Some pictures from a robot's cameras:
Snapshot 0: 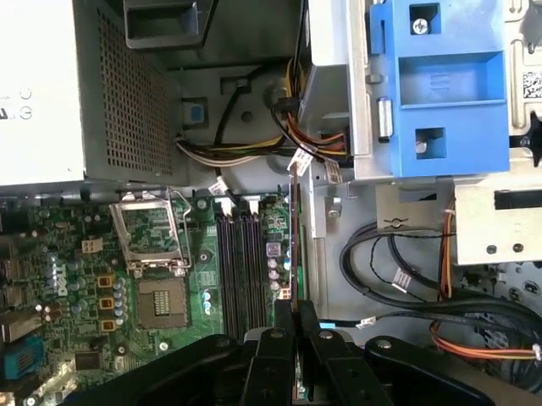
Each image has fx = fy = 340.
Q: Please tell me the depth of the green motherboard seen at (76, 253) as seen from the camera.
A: 271 millimetres.
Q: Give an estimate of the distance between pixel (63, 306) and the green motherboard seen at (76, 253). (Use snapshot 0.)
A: 49 millimetres.
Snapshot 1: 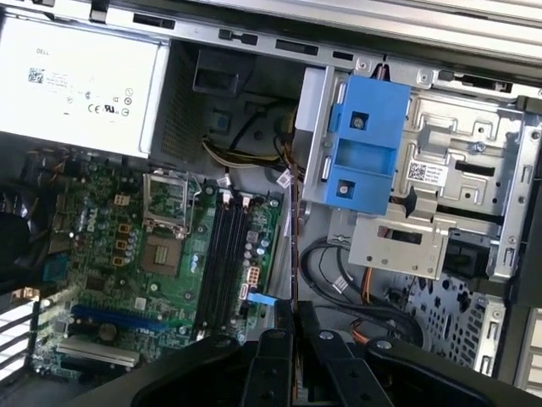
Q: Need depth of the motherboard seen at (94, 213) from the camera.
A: 369 millimetres.
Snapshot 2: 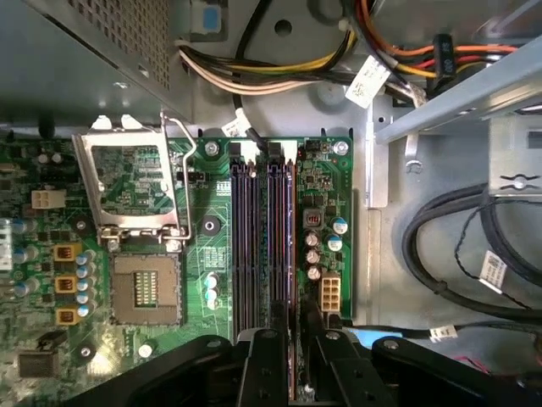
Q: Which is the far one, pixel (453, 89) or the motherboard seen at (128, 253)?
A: The motherboard seen at (128, 253).
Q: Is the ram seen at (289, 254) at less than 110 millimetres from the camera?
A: No.
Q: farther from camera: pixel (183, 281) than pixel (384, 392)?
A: Yes.
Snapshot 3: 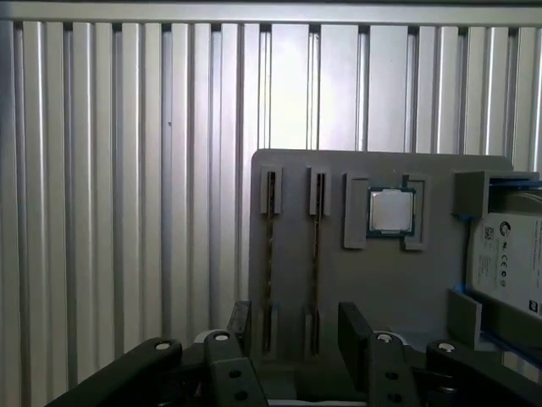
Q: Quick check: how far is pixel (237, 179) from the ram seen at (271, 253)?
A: 65 millimetres.
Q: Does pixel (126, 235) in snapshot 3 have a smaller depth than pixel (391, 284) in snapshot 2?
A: No.
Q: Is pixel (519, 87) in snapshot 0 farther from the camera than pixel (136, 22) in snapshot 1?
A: No.
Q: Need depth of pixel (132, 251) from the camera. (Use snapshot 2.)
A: 190 millimetres.
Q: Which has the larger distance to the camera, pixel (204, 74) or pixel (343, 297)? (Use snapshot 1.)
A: Pixel (343, 297).
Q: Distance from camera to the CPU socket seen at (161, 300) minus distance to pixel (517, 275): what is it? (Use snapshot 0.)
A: 40 millimetres.
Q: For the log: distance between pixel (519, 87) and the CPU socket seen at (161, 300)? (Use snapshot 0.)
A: 269 millimetres.
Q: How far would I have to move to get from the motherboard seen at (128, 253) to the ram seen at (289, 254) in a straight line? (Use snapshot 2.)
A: 93 millimetres.
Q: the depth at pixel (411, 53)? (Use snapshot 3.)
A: 266 millimetres.
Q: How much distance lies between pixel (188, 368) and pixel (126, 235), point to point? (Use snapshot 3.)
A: 197 millimetres.
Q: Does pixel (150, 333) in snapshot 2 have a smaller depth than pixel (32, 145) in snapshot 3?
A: Yes.
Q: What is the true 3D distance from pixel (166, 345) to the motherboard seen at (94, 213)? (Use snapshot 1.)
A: 168 millimetres.
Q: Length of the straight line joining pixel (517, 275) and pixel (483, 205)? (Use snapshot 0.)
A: 155 millimetres.
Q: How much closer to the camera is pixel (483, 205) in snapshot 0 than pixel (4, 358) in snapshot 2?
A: 71 millimetres.
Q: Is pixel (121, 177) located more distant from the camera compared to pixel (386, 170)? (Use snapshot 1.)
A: Yes.
